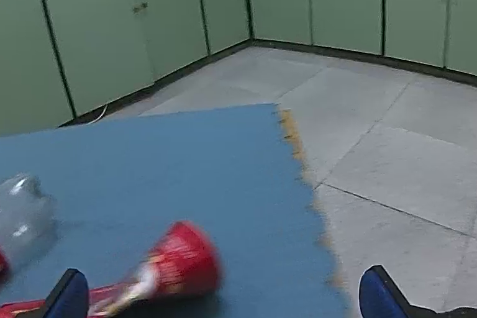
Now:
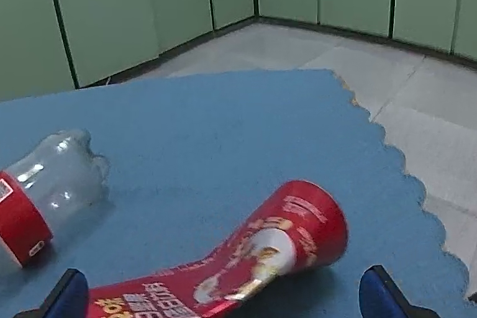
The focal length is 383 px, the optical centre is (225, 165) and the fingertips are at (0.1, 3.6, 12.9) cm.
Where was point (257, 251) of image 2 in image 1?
[129, 280]
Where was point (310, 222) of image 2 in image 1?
[179, 257]
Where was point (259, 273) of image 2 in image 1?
[122, 297]
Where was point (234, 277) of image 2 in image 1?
[111, 298]
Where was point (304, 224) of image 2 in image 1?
[174, 259]
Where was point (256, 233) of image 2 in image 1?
[139, 265]
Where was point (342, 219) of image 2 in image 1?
[214, 255]
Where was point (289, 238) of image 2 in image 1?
[155, 270]
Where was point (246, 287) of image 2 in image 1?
[109, 308]
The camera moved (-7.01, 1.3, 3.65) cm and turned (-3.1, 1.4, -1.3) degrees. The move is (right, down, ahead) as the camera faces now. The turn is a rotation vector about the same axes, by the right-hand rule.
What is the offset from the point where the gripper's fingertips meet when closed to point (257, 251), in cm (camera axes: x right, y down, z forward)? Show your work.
In image 1: (129, 280)
Lens distortion: small
With the camera's turn undone = (129, 280) rotated by (3.1, -1.4, 1.3) degrees = (118, 256)
Shift in x = 118 − 257 = -139 px
Pixels from centre = 118 − 225 = -107 px
Depth = (focal length × move right − pixels from centre × move ahead) ÷ shift = (383 × (-7.01) − (-107) × 3.65) ÷ (-139) = (-2684.83 − (-390.55)) ÷ (-139) = -2294.28 ÷ (-139) = 16.5 cm
Right of the camera = (x − centre x) × depth ÷ focal length = (257 − 225) × 16.5 ÷ 383 = 1.4 cm
Down from the camera = (y − centre y) × depth ÷ focal length = (251 − 165) × 16.5 ÷ 383 = 3.7 cm
Offset = (right, down, depth) − fingertips = (1.4, 3.7, 16.5) − (0.1, 3.6, 12.9) = (1.3, 0.1, 3.6) cm
Between the fingers? no
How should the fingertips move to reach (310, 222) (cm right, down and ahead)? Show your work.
In image 1: (179, 257)
Lens distortion: small
With the camera's turn undone = (179, 257) rotated by (3.1, -1.4, 1.3) degrees = (168, 234)
Shift in x = 168 − 310 = -142 px
Pixels from centre = 168 − 225 = -57 px
Depth = (focal length × move right − pixels from centre × move ahead) ÷ shift = (383 × (-7.01) − (-57) × 3.65) ÷ (-142) = (-2684.83 − (-208.05)) ÷ (-142) = -2476.78 ÷ (-142) = 17.4 cm
Right of the camera ≈ 4.0 cm
Down from the camera ≈ 2.7 cm
Offset = (right, down, depth) − fingertips = (4.0, 2.7, 17.4) − (0.1, 3.6, 12.9) = (3.9, -0.9, 4.5) cm
Between the fingers? no
